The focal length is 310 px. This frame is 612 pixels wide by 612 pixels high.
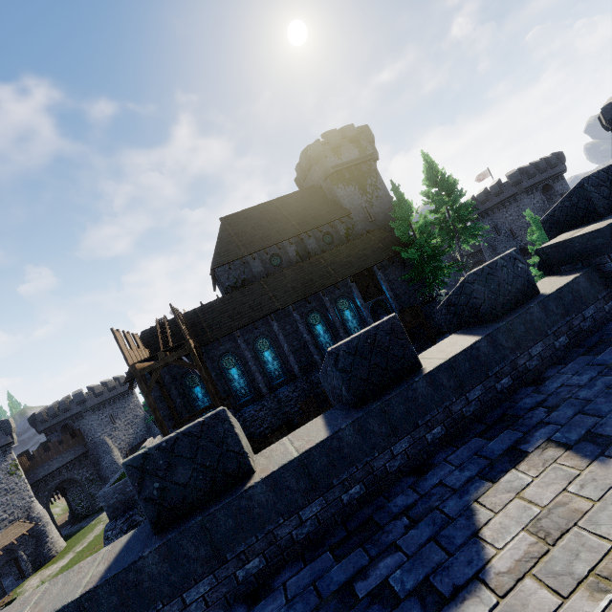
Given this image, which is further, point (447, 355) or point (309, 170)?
point (309, 170)

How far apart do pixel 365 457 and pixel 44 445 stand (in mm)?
61479

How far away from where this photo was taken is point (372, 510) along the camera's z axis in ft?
13.0

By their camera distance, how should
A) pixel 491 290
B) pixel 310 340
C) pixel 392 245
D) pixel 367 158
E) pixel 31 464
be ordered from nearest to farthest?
pixel 491 290, pixel 310 340, pixel 392 245, pixel 367 158, pixel 31 464

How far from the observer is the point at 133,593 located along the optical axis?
3348mm

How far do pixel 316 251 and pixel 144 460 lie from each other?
28054 mm

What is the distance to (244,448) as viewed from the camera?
4.14 m

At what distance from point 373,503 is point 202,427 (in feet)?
8.13

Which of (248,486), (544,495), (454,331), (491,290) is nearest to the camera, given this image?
(544,495)

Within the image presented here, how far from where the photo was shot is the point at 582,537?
2523 millimetres

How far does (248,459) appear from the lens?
4.11m

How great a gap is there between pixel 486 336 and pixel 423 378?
1394 millimetres

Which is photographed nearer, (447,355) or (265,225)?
(447,355)

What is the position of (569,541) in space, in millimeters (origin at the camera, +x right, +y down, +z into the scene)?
(2191, 1960, 2545)

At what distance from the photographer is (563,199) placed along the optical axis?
7.18m

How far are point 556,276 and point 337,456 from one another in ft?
19.6

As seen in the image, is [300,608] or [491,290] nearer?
[300,608]

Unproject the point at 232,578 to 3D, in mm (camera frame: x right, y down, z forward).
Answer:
(-865, 3216, 3617)

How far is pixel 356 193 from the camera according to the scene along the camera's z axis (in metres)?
33.0

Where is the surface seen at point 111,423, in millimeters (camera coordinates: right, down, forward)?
(-31698, 19081, 49844)

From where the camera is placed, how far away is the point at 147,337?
2408 centimetres

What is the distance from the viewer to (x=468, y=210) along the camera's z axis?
28.8 meters

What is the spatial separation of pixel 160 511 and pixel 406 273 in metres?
29.0
